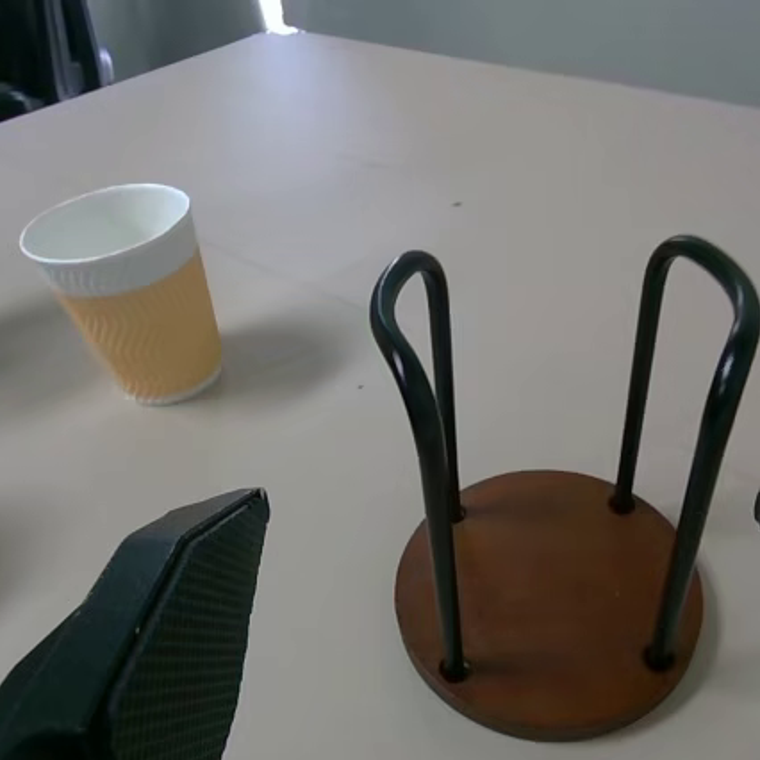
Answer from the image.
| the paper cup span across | 6 centimetres |
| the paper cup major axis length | 10 centimetres |
